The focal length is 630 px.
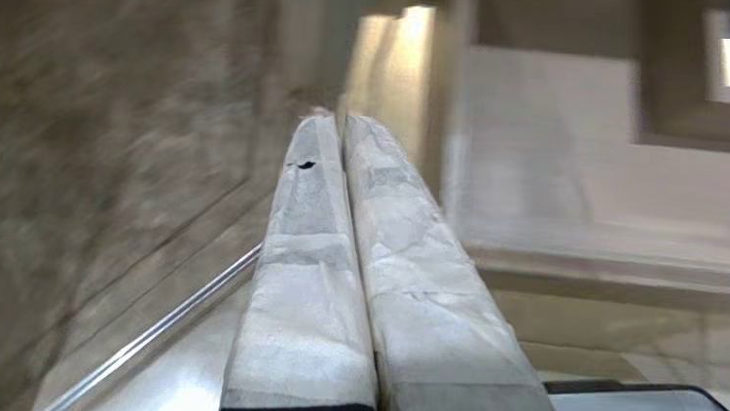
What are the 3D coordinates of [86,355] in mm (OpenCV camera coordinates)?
(-381, 207, 826)

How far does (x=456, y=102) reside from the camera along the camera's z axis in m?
0.612

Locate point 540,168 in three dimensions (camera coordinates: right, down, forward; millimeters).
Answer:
(191, -42, 733)

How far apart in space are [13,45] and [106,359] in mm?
498

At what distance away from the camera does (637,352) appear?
0.959 meters

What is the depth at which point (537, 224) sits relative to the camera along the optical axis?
722mm

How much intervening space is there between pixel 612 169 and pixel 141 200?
2.008 ft

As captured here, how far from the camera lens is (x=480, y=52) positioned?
0.740 metres

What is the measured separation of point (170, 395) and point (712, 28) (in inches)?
30.47

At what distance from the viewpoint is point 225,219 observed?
2.917 feet

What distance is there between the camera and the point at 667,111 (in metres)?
0.719

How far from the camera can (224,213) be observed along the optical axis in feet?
2.923

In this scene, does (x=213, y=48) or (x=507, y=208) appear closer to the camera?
(x=507, y=208)

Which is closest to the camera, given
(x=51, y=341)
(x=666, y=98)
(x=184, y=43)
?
(x=666, y=98)

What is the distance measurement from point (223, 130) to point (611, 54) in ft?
1.716

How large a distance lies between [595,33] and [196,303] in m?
0.613

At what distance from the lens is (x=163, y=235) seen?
34.30 inches

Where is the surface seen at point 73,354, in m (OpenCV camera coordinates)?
(-0.399, 0.204, 0.824)

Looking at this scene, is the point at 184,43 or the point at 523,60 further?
the point at 184,43

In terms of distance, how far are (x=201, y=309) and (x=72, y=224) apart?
0.731 feet

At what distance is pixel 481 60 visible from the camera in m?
0.738

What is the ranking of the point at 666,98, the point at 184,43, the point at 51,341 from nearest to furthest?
the point at 666,98 < the point at 51,341 < the point at 184,43

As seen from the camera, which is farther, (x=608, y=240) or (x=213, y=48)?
(x=213, y=48)
